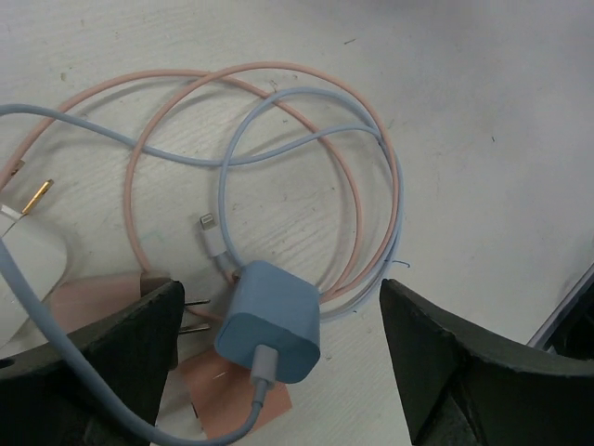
the blue plug seen at (271, 327)-the surface at (23, 428) closer to camera = the surface at (23, 428)
distance camera to the surface at (124, 376) = 0.096m
the surface at (246, 346) depth estimate = 0.145m
